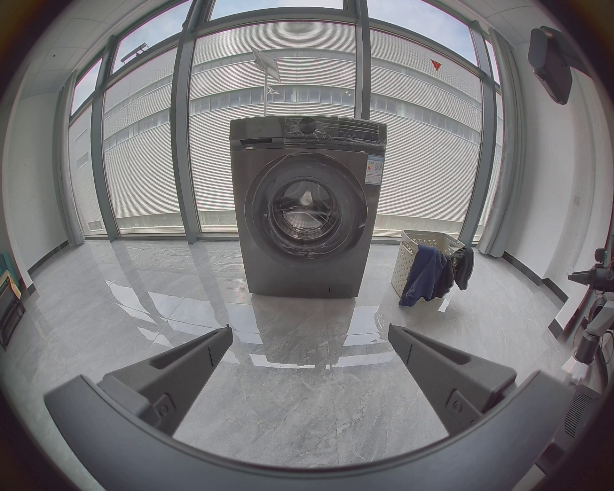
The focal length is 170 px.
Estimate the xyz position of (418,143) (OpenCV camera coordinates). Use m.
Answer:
(0.988, -0.904, 1.152)

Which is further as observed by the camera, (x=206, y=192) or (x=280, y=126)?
(x=206, y=192)

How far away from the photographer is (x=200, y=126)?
3.530 feet

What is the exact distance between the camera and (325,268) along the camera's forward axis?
2.525ft

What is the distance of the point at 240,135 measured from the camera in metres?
0.513

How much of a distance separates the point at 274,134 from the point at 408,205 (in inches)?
55.91

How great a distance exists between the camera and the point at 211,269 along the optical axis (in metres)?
1.070

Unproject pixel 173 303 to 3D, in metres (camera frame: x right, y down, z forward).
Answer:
(-0.749, 0.328, 0.752)

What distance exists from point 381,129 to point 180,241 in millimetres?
1869

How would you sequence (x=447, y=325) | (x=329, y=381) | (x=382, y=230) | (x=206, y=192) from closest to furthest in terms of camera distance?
(x=329, y=381) → (x=447, y=325) → (x=206, y=192) → (x=382, y=230)

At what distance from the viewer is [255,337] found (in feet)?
2.116

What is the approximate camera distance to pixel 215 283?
946 mm

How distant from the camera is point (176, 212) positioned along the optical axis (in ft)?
4.580

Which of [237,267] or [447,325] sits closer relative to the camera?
[447,325]

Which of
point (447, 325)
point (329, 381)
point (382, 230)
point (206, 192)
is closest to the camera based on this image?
point (329, 381)

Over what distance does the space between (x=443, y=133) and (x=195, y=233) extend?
8.365 feet

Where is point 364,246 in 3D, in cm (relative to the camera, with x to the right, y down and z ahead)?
(25.6, 0.8, 71.6)

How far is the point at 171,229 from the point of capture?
1.490 metres

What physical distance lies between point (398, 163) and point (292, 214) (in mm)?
1196

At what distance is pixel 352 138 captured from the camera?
1.677ft

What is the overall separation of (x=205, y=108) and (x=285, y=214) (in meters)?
1.323

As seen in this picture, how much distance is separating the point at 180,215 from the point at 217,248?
59.0 cm

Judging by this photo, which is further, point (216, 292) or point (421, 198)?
point (421, 198)
